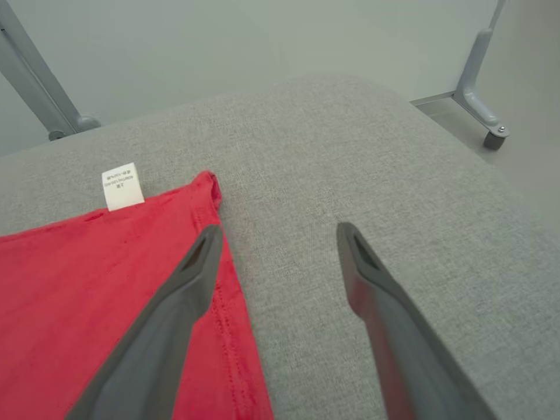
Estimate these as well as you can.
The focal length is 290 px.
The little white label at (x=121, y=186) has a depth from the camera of 8.5 in.
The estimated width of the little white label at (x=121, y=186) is 1.1 in.
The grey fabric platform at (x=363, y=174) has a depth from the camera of 9.2 in.
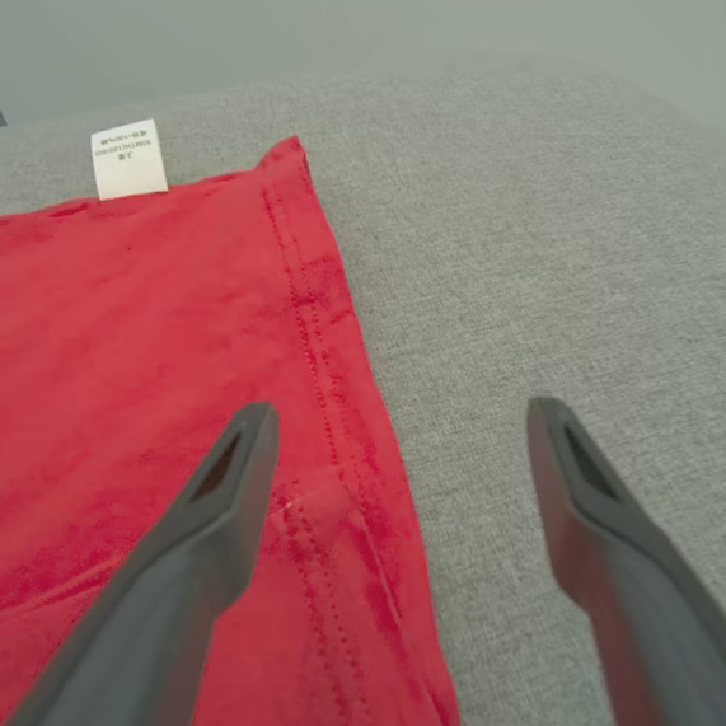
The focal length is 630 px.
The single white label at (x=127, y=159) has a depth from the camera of 9.7 in.
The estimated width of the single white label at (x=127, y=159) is 1.1 in.
